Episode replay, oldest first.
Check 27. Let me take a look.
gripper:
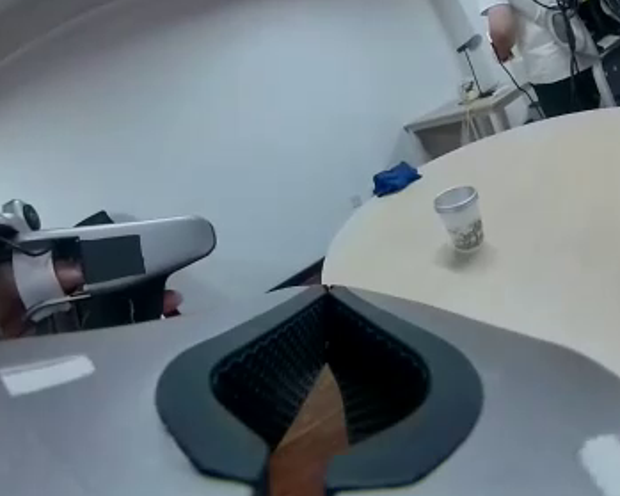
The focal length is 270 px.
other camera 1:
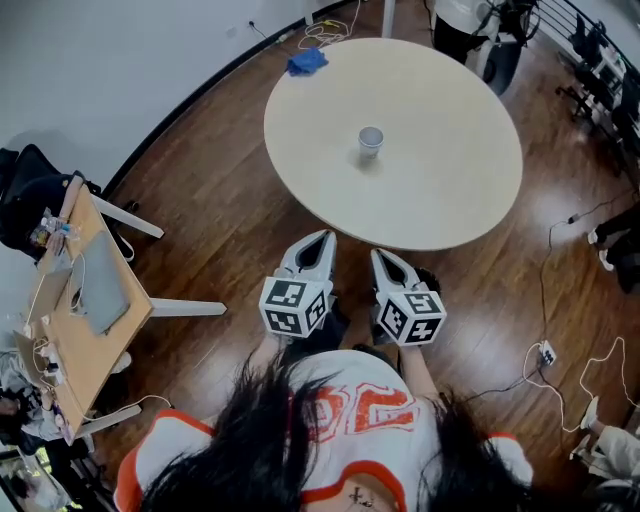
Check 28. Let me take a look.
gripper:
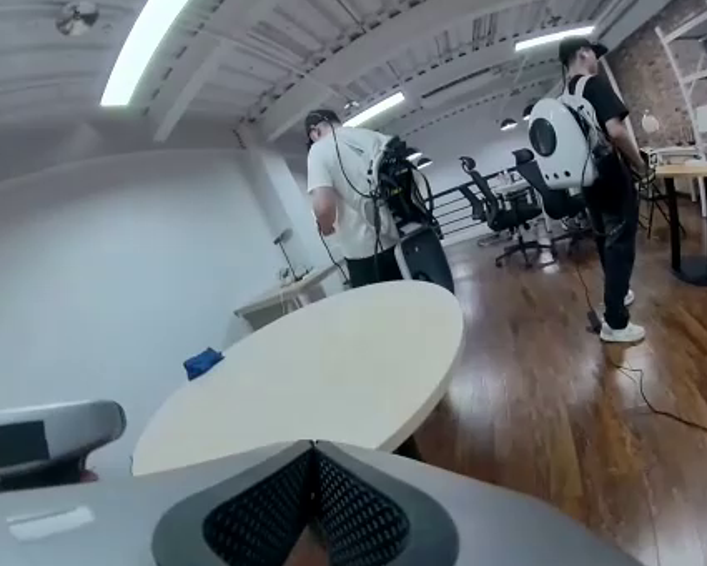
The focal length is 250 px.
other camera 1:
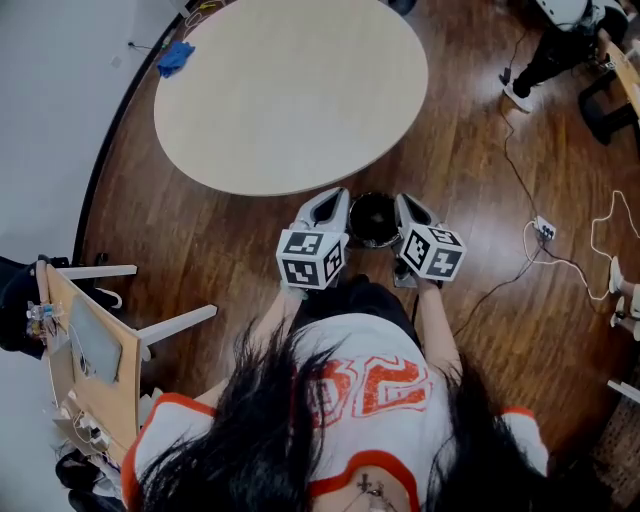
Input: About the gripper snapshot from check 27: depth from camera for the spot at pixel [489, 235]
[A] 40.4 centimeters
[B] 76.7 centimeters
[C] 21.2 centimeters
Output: A
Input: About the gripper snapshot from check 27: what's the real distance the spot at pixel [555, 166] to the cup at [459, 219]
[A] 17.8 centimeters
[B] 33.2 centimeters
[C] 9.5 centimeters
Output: B
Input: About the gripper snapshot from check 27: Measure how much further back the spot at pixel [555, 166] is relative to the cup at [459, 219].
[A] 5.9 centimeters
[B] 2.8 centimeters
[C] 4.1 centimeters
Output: A
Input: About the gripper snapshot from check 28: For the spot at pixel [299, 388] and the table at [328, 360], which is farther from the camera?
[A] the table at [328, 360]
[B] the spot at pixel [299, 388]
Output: A
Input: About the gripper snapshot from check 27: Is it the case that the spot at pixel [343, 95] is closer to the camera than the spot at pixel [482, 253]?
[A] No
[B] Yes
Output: A
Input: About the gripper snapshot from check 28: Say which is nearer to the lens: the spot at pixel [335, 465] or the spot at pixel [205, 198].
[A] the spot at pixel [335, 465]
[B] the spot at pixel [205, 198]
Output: A
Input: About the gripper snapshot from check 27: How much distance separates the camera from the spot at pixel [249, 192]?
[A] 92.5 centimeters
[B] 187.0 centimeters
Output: B
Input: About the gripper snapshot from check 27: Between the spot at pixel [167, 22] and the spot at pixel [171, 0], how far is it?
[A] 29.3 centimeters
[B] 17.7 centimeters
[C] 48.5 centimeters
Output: B
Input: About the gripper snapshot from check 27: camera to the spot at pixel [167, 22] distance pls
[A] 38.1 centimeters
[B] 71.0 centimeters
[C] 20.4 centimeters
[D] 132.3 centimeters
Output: D
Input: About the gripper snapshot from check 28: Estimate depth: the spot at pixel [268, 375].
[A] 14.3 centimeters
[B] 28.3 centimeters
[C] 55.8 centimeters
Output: C
